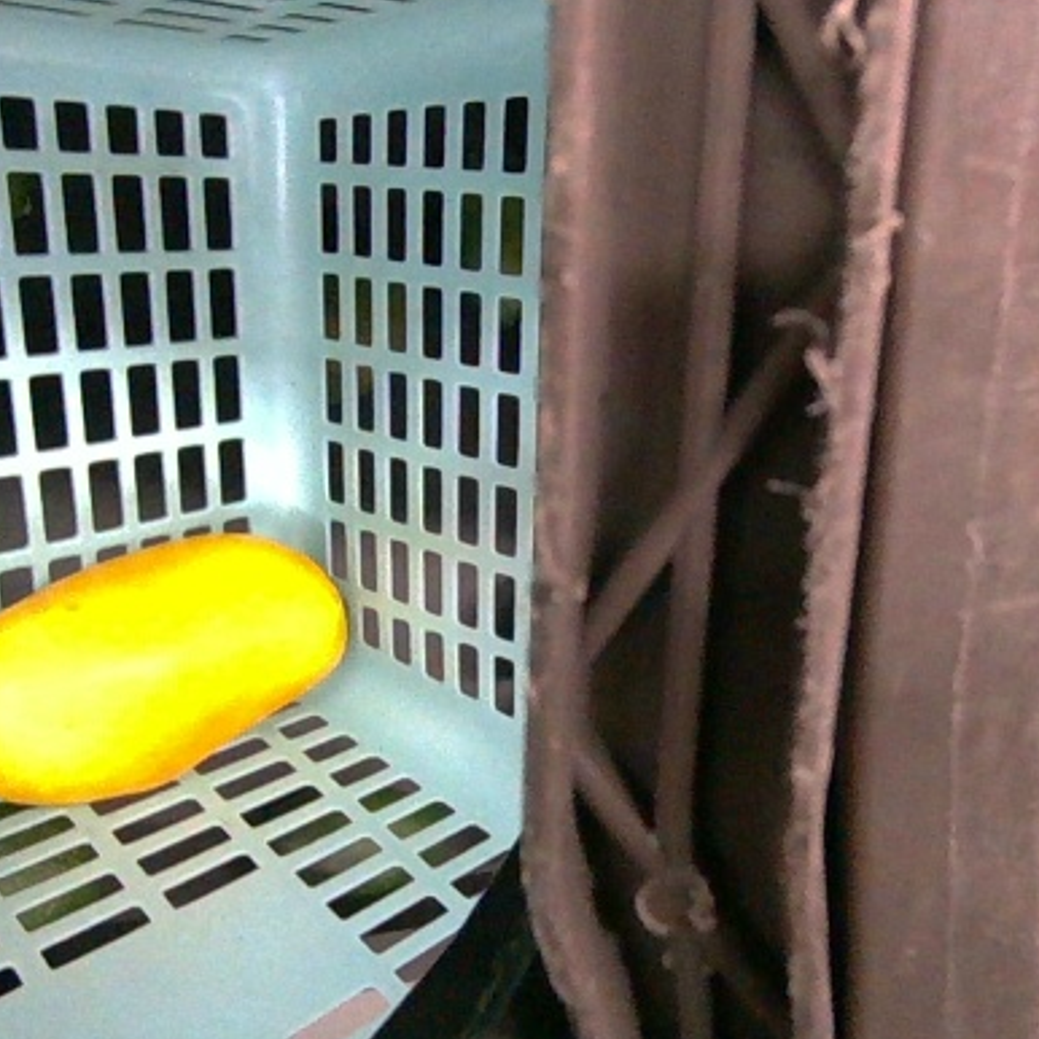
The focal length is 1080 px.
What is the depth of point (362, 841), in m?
0.293
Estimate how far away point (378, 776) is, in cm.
31.9
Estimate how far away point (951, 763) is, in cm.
7.3
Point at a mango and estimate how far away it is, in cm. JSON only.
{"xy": [135, 666], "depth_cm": 28.4}
